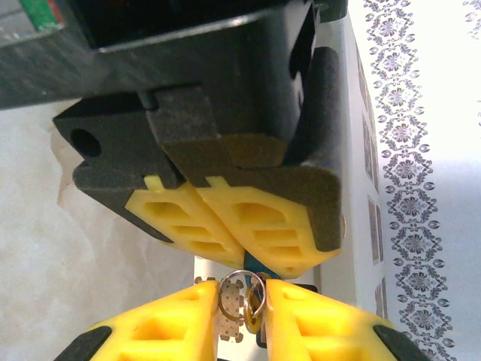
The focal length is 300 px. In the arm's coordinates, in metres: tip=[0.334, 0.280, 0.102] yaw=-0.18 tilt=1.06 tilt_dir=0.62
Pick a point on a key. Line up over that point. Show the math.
Key: at (252, 308)
Where the gripper would land: (242, 295)
Error right in the image ~ 0.004 m
Error up in the image ~ -0.004 m
Image right, in the arm's axes = (cos(yaw), sin(yaw)) = (cos(-0.18), sin(-0.18)) = (0.984, -0.179)
Image up, in the arm's axes = (-sin(yaw), cos(yaw)) = (0.179, 0.984)
Move = error right * image right + error up * image up = 0.004 * (0.984, -0.179) + (-0.004) * (0.179, 0.984) = (0.003, -0.005) m
Target = tip + move = (0.334, 0.280) + (0.003, -0.005) = (0.337, 0.275) m
Distance to move = sqrt(0.003**2 + (-0.005)**2) = 0.006 m
Lined up before moving (within 0.02 m)? 0.006 < 0.02, so yes
